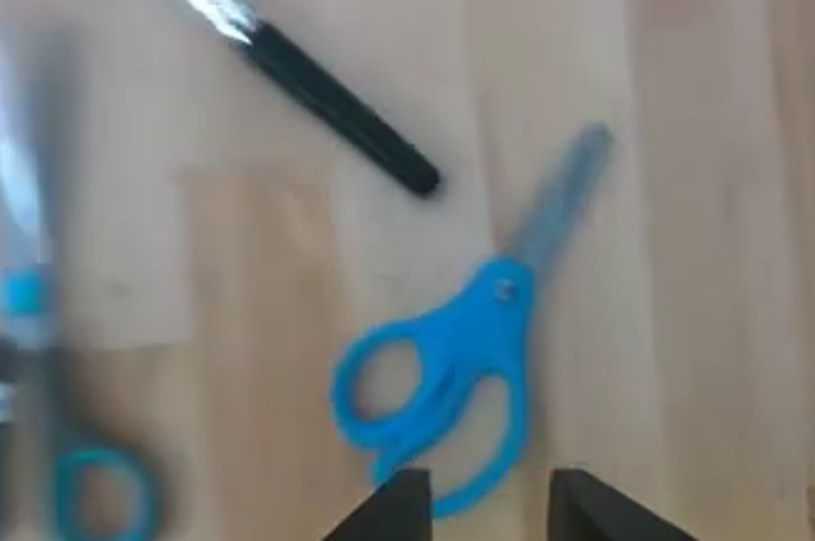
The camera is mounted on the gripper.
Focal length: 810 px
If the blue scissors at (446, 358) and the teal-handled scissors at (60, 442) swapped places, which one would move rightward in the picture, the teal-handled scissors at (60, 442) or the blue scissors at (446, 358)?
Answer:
the teal-handled scissors
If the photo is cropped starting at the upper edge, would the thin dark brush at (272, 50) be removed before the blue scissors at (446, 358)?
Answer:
yes
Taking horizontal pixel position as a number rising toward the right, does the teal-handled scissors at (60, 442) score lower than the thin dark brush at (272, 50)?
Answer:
yes
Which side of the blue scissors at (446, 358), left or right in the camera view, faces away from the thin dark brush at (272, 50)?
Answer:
right
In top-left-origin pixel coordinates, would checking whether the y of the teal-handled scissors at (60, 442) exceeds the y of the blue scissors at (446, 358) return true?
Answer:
yes
